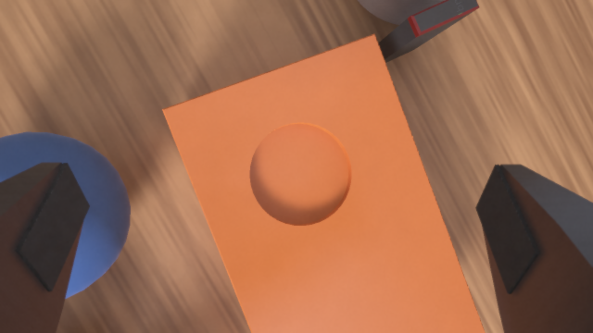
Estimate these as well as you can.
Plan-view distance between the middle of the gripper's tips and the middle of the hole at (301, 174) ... 1.5 centimetres
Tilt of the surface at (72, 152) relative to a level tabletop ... 65°
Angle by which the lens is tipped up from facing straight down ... 9°
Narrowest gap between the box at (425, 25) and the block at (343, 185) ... 1.2 centimetres
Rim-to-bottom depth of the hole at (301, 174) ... 0.5 centimetres
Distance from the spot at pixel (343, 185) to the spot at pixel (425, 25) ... 6.9 centimetres
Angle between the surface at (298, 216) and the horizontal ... 0°
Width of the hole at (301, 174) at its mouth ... 4.0 centimetres
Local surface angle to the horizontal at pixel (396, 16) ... 87°
